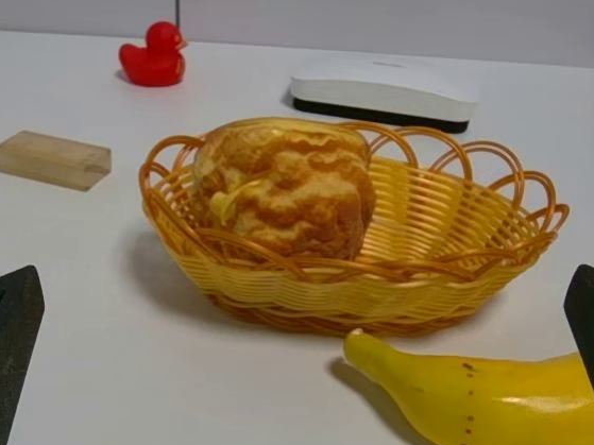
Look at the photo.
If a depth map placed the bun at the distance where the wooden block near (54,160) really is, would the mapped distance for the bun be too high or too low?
Too high.
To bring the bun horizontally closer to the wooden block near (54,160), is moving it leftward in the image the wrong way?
No.
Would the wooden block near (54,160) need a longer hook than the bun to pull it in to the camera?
Yes.
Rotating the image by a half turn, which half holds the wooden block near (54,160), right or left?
Right.
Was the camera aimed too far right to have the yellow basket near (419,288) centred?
No.
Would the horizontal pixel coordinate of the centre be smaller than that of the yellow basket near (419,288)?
Yes.
